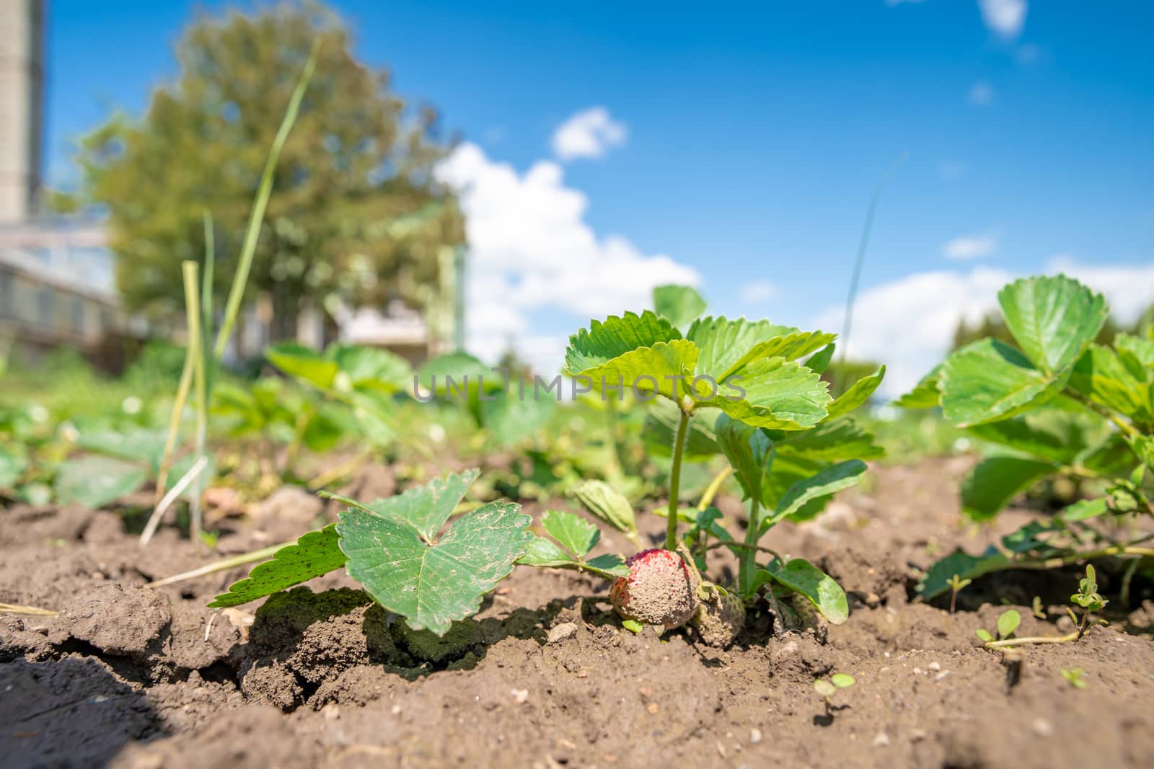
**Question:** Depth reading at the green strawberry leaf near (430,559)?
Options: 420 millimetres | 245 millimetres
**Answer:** 245 millimetres

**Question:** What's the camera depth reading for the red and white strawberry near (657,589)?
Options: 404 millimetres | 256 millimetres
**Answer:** 256 millimetres

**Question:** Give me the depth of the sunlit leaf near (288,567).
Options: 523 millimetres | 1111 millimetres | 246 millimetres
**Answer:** 246 millimetres

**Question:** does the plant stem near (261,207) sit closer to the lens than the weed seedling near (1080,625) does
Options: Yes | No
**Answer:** No

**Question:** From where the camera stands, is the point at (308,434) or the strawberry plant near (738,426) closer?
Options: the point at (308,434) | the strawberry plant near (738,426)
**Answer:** the strawberry plant near (738,426)

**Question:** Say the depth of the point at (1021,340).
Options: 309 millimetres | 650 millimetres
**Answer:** 309 millimetres

